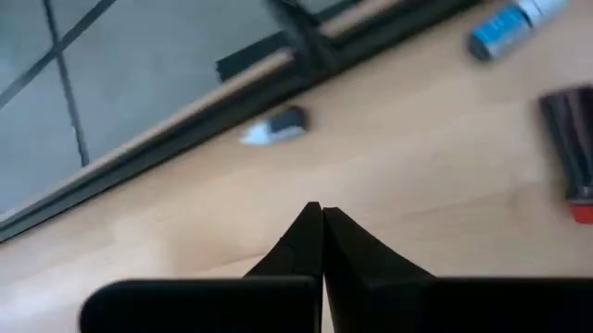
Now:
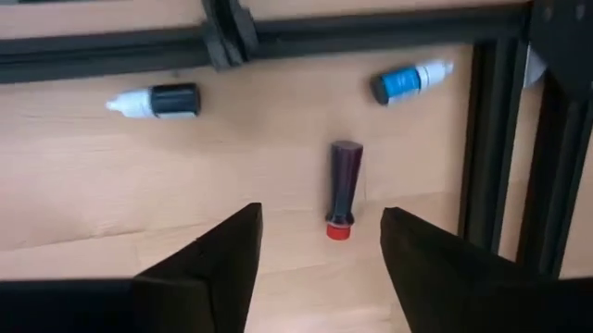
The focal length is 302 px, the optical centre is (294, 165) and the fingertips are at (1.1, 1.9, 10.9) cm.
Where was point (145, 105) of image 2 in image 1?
[265, 131]
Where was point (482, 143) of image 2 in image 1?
out of view
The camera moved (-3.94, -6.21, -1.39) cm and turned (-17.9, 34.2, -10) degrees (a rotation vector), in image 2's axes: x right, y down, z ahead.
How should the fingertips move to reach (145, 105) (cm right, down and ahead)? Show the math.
Same point in image 1: (265, 131)
Lens distortion: small
Without the rotation = (265, 131) rotated by (17.9, -34.2, 10) degrees = (46, -29)
Disparity in y = -29 - 105 = -134 px
Pixels from centre = -29 - 165 = -194 px
Depth = (focal length * move down - pixels from centre * move ahead) / disparity = (302 * (-6.21) - (-194) * (-1.39)) / (-134) = (-1875.42 - 269.66) / (-134) = -2145.08 / (-134) = 16.0 cm
Right of the camera = (x - centre x) * depth / focal length = (145 - 294) * 16.0 / 302 = -7.9 cm
Down from the camera = (y - centre y) * depth / focal length = (105 - 165) * 16.0 / 302 = -3.2 cm
Offset = (right, down, depth) - fingertips = (-7.9, -3.2, 16.0) - (1.1, 1.9, 10.9) = (-9.0, -5.1, 5.1) cm
Is that point where the fingertips would close? no
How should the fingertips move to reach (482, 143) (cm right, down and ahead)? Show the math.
Same point in image 1: out of view, so can't triangulate
Estimated depth: about 19.7 cm
Right of the camera = (x - centre x) * depth / focal length = (482 - 294) * 19.7 / 302 = 12.3 cm
Down from the camera = (y - centre y) * depth / focal length = (143 - 165) * 19.7 / 302 = -1.4 cm
Offset = (right, down, depth) - fingertips = (12.3, -1.4, 19.7) - (1.1, 1.9, 10.9) = (11.2, -3.3, 8.8) cm
Is that point where the fingertips would close? no
